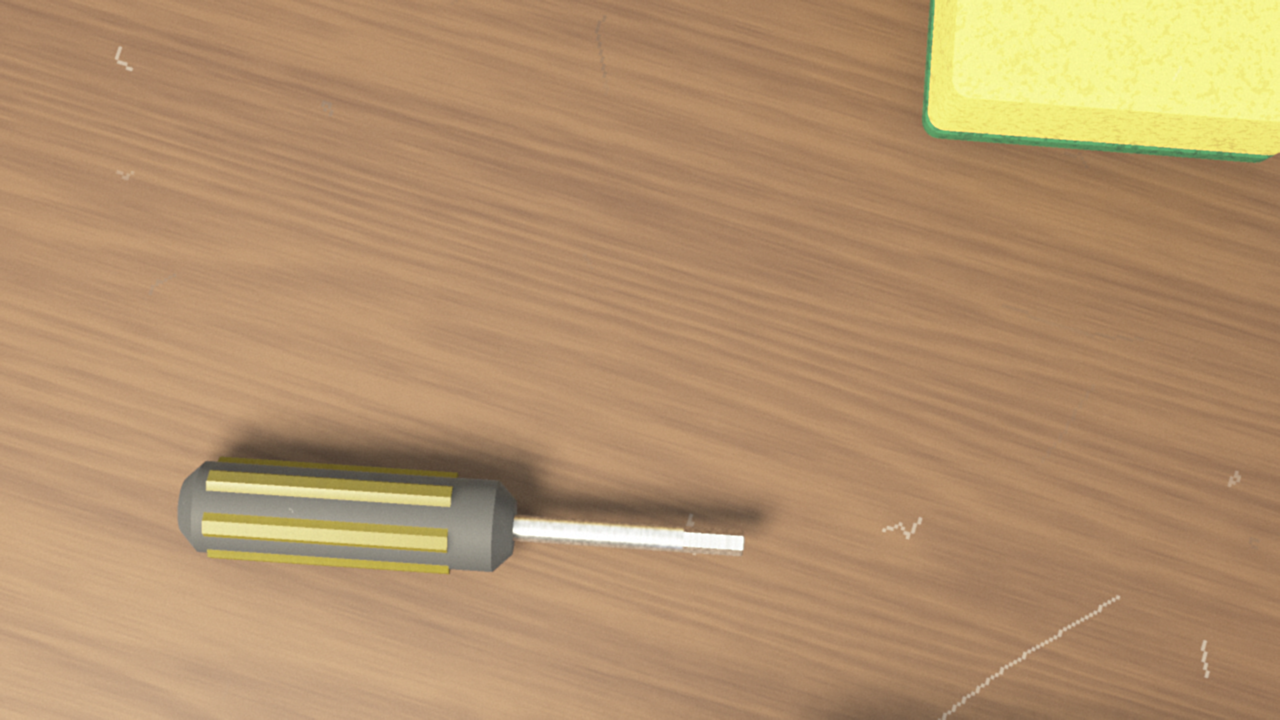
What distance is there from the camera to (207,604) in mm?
300

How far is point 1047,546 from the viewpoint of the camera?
0.985 feet

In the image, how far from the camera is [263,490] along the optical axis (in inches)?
11.27

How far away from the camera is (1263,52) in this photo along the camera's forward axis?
10.76 inches

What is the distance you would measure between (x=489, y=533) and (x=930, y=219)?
0.303 ft

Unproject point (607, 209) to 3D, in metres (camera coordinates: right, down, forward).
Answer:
(-0.006, -0.026, 0.305)

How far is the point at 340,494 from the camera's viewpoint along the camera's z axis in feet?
0.939

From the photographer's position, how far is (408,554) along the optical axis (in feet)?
0.942

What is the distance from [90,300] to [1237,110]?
0.624 feet

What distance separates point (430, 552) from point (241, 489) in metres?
0.032

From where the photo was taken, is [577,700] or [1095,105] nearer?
[1095,105]

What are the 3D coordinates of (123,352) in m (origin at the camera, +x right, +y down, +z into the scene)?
(-0.088, -0.001, 0.303)

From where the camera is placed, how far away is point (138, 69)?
307mm

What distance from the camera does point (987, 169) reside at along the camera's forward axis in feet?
1.003

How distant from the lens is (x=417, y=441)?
0.302 metres

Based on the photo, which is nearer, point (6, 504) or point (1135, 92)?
point (1135, 92)

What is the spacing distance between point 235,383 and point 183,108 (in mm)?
48

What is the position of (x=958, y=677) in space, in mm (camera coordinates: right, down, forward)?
(53, 53, 299)

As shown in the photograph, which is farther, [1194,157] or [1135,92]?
[1194,157]

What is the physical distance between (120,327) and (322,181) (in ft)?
0.139

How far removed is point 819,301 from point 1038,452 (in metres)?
0.045
